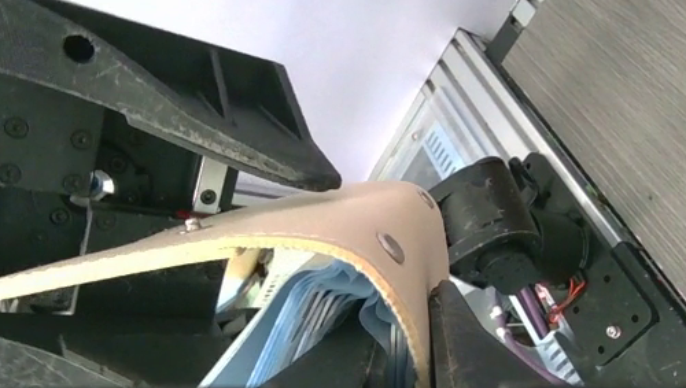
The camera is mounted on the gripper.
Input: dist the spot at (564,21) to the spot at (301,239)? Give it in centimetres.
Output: 52.3
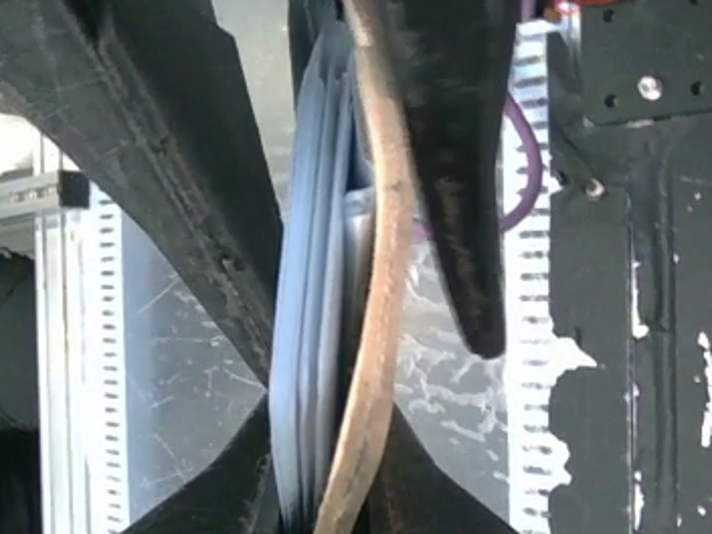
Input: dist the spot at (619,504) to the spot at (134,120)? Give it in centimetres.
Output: 37.8
